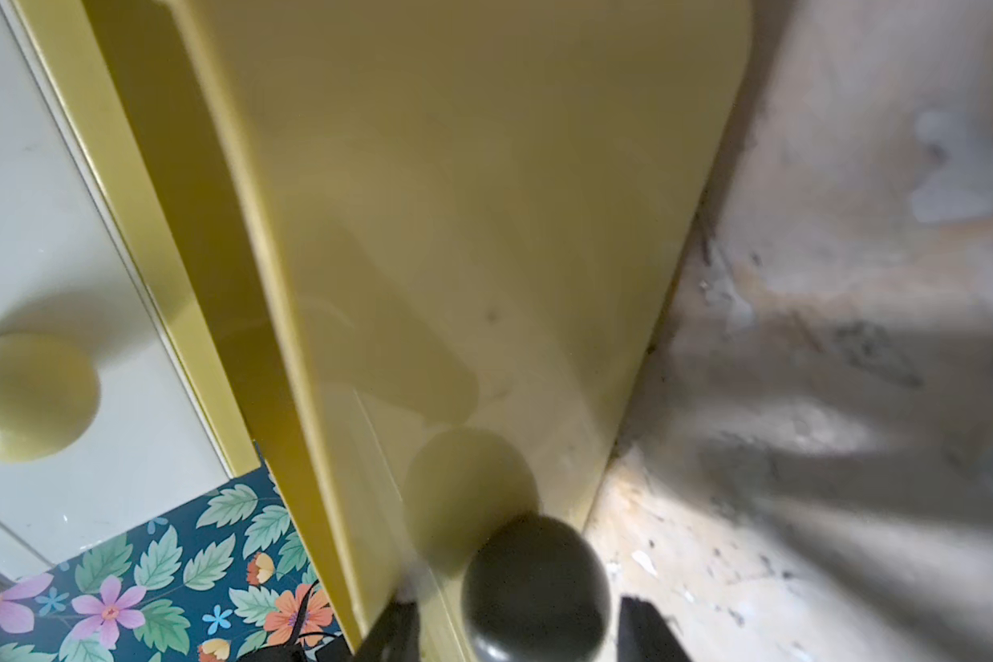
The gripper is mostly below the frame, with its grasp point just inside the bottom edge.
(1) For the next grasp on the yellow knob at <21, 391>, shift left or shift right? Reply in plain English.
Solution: The yellow knob at <21, 391>? left.
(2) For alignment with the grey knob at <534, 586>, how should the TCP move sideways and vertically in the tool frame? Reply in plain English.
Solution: Correction is 0.005 metres right and 0.011 metres up.
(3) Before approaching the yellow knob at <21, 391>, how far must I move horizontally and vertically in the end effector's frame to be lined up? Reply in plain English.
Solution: Move 0.109 metres left and 0.021 metres up.
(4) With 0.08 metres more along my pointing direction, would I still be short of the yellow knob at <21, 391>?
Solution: No.
